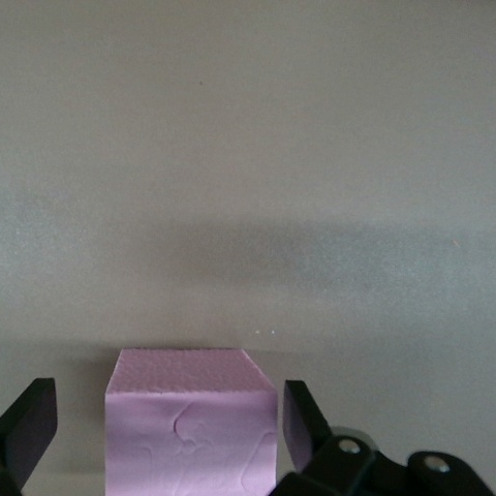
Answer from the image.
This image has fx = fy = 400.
Q: Relative to my fingertips, how far to the side is the pink block at x=192, y=412?
A: 0.010 meters right.
Q: From this vantage point, how far off is the pink block at x=192, y=412?
Options: 0.299 meters | 0.139 meters
A: 0.139 meters
